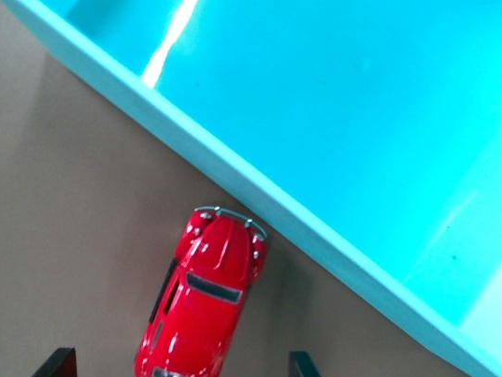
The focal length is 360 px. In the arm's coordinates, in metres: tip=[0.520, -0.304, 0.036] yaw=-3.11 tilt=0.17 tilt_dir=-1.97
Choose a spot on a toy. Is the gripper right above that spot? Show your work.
Toy: pixel (220, 254)
Spot straight below the gripper: (184, 350)
Gap right in the picture ≈ 0.018 m
Gap up in the picture ≈ 0.045 m
Picture right, in the arm's axes = (cos(yaw), sin(yaw)) = (cos(-3.11), sin(-3.11)) = (-1.000, -0.032)
Picture up, in the arm's axes = (-sin(yaw), cos(yaw)) = (0.032, -1.000)
Move = gap right × picture right + gap up × picture up = 0.018 × (-1.000, -0.032) + 0.045 × (0.032, -1.000) = (-0.017, -0.046) m
Target = tip + move = (0.520, -0.304) + (-0.017, -0.046) = (0.503, -0.350) m
Length of the move = √((-0.017)² + (-0.046)²) = 0.049 m
Lined up (within 0.02 m)? 0.049 ≥ 0.02, so no
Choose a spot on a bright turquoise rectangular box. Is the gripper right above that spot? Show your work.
Bright turquoise rectangular box: pixel (349, 119)
Spot straight below the gripper: (184, 350)
Gap right in the picture ≈ 0.100 m
Gap up in the picture ≈ 0.124 m
Picture right, in the arm's axes = (cos(yaw), sin(yaw)) = (cos(-3.11), sin(-3.11)) = (-1.000, -0.032)
Picture up, in the arm's axes = (-sin(yaw), cos(yaw)) = (0.032, -1.000)
Move = gap right × picture right + gap up × picture up = 0.100 × (-1.000, -0.032) + 0.124 × (0.032, -1.000) = (-0.096, -0.127) m
Target = tip + move = (0.520, -0.304) + (-0.096, -0.127) = (0.424, -0.431) m
Length of the move = √((-0.096)² + (-0.127)²) = 0.159 m
Lined up (within 0.02 m)? 0.159 ≥ 0.02, so no
